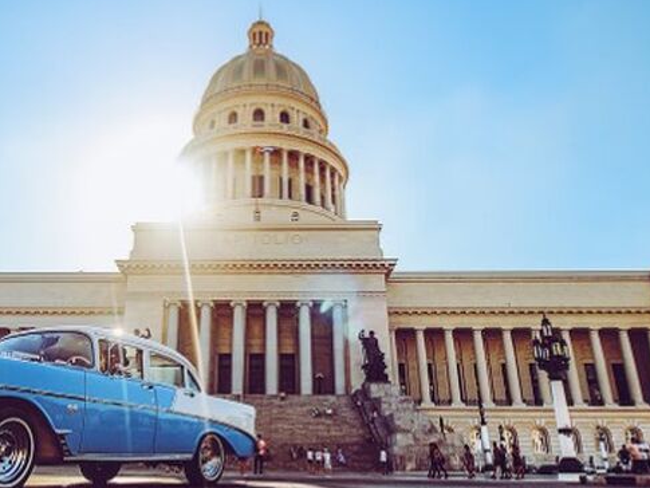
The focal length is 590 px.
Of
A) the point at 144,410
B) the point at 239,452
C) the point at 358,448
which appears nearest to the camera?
the point at 144,410

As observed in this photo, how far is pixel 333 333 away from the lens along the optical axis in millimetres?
40265

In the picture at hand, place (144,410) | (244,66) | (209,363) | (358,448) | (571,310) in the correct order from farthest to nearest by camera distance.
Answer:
(244,66), (571,310), (209,363), (358,448), (144,410)

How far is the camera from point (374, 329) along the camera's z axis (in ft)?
128

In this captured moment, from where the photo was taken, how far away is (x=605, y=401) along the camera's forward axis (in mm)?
43298

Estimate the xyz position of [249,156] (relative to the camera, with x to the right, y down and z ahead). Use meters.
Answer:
(-6.85, -7.86, 52.49)

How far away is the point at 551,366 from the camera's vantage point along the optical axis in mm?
20615

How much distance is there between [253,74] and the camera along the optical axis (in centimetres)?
5833

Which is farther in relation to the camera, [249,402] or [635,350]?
[635,350]

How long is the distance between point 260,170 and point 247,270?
14.8m

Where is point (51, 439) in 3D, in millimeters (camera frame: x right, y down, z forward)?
(-2543, 1814, 5209)

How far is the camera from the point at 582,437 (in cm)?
4220

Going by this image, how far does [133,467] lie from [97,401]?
725 inches

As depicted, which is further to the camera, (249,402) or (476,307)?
(476,307)

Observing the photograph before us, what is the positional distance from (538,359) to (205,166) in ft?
128

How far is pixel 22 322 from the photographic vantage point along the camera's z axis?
4115cm

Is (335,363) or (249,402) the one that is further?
(335,363)

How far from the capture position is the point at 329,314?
4141 cm

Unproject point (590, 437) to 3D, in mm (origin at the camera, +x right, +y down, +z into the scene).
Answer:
(17687, 13106, 42199)

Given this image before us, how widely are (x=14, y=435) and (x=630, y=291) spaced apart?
4844cm

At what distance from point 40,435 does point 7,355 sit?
1.06 metres

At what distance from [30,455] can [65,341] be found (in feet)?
4.46

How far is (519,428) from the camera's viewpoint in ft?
136
